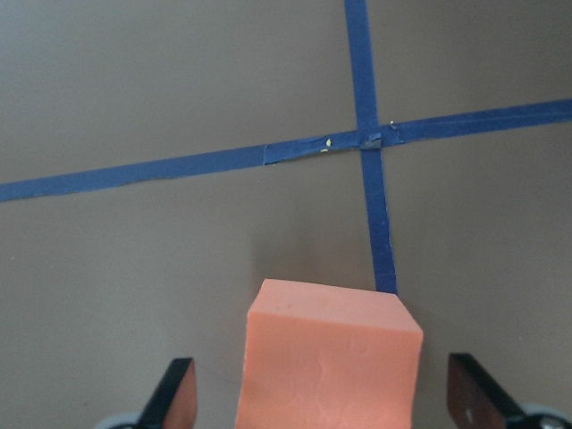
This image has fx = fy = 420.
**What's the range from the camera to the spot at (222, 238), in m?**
0.198m, roughly.

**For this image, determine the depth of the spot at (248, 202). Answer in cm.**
That's 19.6cm.

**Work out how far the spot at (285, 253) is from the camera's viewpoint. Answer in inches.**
I'd estimate 7.7in.

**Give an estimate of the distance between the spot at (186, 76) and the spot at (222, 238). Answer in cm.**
Best guess: 7.9cm.

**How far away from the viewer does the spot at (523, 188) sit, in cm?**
18.7cm, roughly.

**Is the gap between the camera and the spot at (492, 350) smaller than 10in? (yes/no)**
Yes

